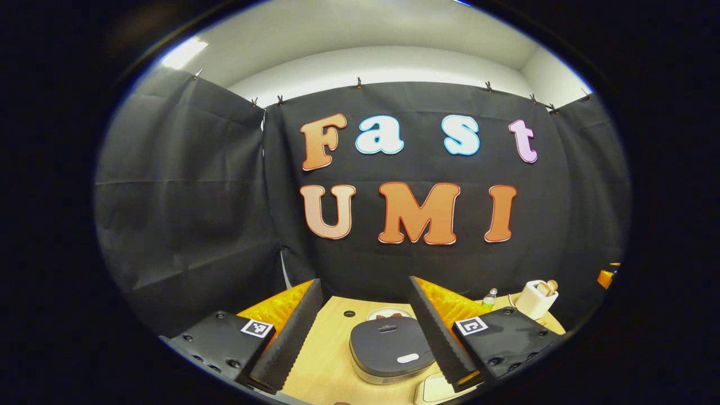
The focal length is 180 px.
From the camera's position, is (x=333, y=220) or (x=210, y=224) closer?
(x=210, y=224)

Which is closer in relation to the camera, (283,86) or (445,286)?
(445,286)

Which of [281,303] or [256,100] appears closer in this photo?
[281,303]

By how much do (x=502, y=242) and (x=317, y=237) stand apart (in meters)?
0.99

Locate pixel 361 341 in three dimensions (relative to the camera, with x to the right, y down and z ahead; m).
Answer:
(0.004, 0.390, 0.330)

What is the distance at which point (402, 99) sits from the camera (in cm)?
75.8

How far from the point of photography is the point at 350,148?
0.84m

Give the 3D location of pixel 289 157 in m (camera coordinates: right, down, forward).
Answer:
(-0.421, -0.318, 0.973)

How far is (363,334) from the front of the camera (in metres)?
0.36

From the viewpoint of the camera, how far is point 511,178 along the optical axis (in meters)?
0.64

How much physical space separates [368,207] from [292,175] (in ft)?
1.65

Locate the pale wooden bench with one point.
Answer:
(332, 360)

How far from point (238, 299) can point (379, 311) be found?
0.69 m

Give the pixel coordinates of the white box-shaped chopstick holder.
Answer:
(535, 301)

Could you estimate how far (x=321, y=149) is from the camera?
0.88 m

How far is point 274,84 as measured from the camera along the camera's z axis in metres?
0.90

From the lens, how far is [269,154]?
0.98 m

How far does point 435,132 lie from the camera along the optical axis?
28.69 inches

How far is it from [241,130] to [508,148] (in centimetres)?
143.9
